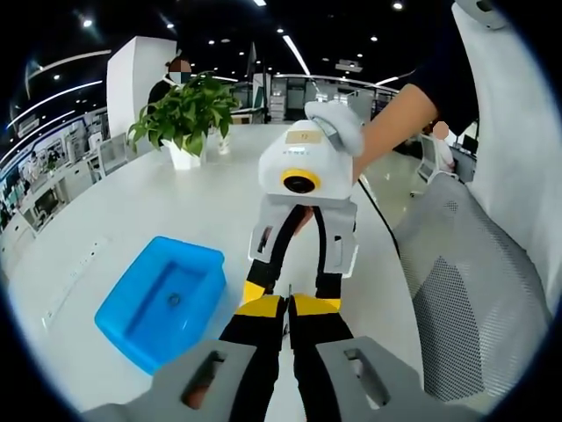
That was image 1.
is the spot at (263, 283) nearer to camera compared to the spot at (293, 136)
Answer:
no
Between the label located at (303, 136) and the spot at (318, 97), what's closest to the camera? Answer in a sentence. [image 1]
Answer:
The nearer one is the label located at (303, 136).
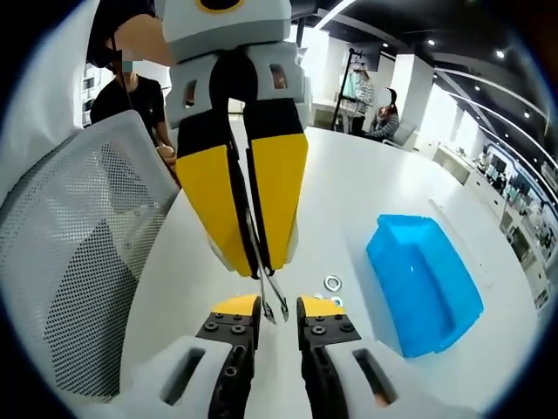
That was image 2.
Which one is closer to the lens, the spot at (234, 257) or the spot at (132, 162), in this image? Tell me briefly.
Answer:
The spot at (234, 257).
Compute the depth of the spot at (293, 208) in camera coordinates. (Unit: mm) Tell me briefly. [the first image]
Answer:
175 mm.
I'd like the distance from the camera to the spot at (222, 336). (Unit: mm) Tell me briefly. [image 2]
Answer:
61 mm, roughly.
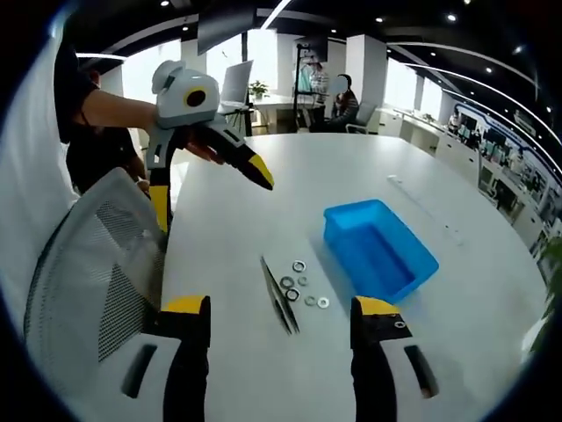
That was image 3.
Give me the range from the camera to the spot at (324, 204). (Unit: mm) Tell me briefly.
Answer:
371 mm.
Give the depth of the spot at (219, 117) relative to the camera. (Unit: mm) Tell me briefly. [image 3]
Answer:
217 mm.
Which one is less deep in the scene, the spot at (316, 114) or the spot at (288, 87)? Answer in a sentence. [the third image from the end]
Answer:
The spot at (316, 114) is the nearer one.
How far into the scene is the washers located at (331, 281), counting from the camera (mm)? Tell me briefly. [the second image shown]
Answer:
Looks like 180 mm.
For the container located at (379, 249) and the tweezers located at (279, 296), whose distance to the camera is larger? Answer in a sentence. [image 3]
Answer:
The container, it's more distant.
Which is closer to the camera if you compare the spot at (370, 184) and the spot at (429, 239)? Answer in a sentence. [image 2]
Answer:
The spot at (429, 239) is nearer.
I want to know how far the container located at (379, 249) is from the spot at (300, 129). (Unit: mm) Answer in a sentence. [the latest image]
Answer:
I'd say 2386 mm.
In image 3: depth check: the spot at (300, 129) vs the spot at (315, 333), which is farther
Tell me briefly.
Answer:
Looks like the spot at (300, 129).
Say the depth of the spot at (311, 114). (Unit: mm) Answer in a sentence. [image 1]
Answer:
The camera is 133 mm from the spot at (311, 114).
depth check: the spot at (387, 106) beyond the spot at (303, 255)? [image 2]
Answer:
yes
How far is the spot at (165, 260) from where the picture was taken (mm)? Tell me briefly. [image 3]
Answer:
251 mm, roughly.
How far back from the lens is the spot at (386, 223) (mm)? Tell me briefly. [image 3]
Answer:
Approximately 288 mm.
